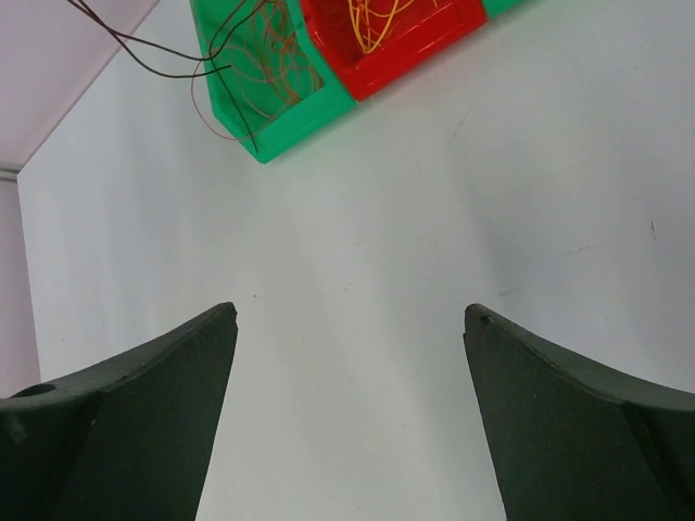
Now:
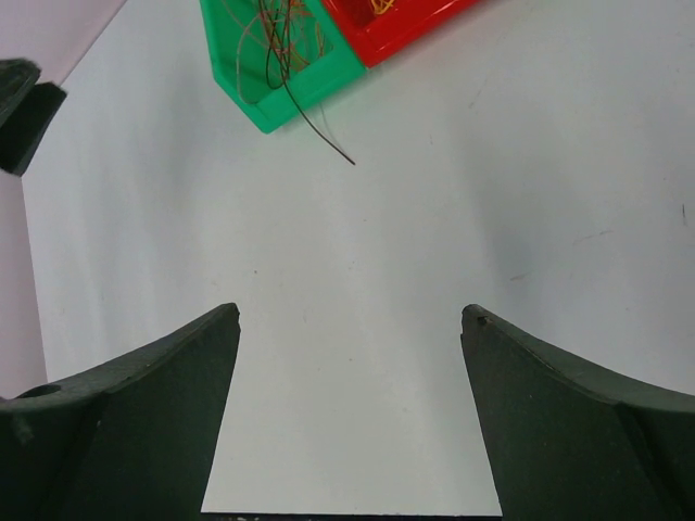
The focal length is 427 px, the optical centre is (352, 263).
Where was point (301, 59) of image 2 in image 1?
[295, 95]
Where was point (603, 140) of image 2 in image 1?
[577, 163]
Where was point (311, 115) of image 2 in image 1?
[305, 146]
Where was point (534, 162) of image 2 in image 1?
[516, 184]
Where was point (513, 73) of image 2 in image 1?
[492, 103]
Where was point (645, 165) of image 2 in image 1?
[616, 185]
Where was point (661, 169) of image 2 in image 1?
[631, 188]
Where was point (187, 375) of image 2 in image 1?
on the gripper
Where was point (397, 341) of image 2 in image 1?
[394, 358]
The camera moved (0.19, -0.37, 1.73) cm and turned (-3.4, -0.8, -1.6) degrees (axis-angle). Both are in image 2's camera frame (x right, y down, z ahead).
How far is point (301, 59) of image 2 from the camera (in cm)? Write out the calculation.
Same point in image 1: (295, 95)
Lens distortion: small
Without the rotation = (295, 95) rotated by (3.4, 0.8, 1.6) degrees = (305, 64)
Disparity in y = 64 - 59 = 5 px, too small to triangulate
Depth ≈ 40.3 cm
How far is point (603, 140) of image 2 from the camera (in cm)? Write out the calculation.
Same point in image 1: (577, 163)
Lens distortion: small
Without the rotation = (577, 163) rotated by (3.4, 0.8, 1.6) degrees = (591, 142)
Disparity in x = 591 - 603 = -12 px
Pixels from centre = 591 - 352 = 239 px
Depth = (focal length * move right - pixels from centre * move ahead) / disparity = (427 * 0.19 - 239 * 1.73) / (-12) = (81.13 - 413.47) / (-12) = -332.34 / (-12) = 27.7 cm
